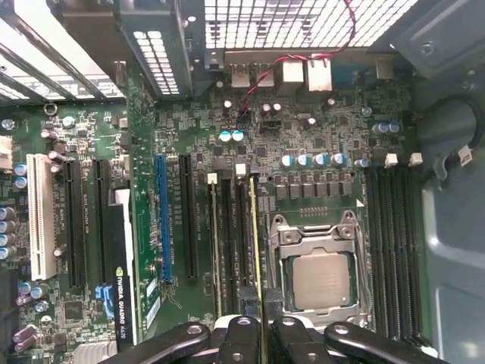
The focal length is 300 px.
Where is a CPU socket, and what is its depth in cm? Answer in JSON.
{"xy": [320, 273], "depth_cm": 22.6}
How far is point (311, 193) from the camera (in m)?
0.229
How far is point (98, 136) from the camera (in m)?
0.221
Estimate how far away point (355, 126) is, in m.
0.240
